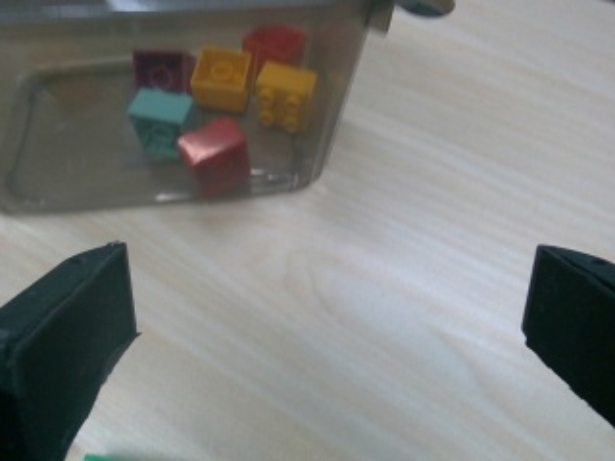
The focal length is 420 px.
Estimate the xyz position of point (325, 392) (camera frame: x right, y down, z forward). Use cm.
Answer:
(0.8, 7.4, 19.1)

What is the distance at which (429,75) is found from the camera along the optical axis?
0.986 ft

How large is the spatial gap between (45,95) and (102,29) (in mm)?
46

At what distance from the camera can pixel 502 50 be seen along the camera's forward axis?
32.0cm

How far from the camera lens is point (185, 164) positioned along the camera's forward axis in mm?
198

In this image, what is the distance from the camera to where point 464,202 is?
247mm

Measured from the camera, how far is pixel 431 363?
0.657ft

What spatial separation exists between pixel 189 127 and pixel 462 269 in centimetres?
15.6

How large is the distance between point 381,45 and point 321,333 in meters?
0.225

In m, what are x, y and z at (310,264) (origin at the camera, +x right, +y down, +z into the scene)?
(0.001, 0.018, 0.222)

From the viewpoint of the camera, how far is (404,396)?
7.56 inches

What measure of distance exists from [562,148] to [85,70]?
274 mm

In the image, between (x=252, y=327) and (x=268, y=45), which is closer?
(x=268, y=45)

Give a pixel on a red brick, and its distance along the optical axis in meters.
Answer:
(216,156), 0.196 meters

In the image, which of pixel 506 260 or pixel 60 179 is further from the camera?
pixel 506 260

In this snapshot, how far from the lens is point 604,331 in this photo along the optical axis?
72 mm

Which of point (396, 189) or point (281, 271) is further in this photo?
point (396, 189)

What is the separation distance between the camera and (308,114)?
0.597 feet
